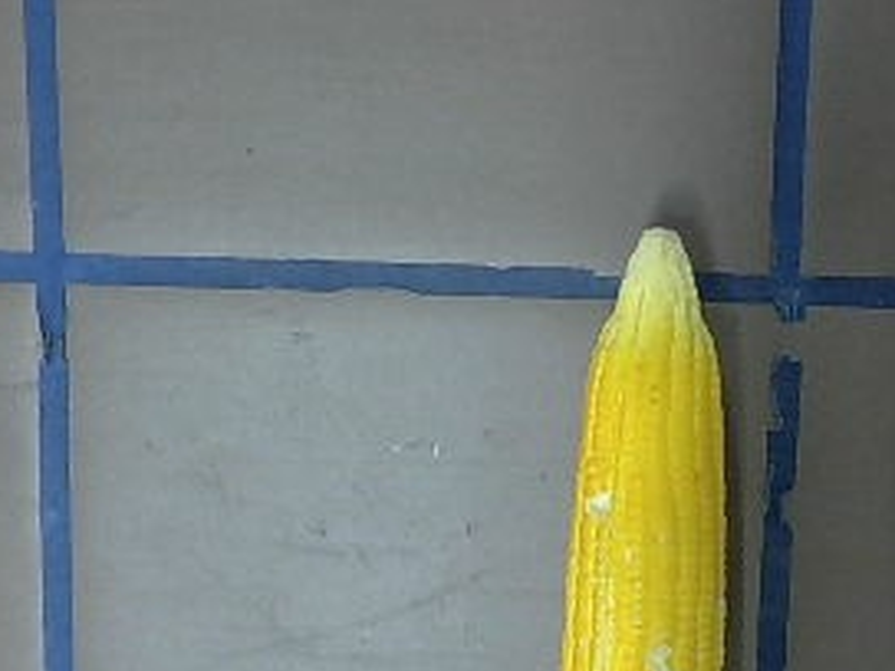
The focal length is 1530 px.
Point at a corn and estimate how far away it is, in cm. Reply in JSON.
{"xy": [646, 544], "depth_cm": 45.2}
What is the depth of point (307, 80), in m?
0.48
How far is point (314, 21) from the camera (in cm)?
47.6
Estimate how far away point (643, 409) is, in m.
0.45
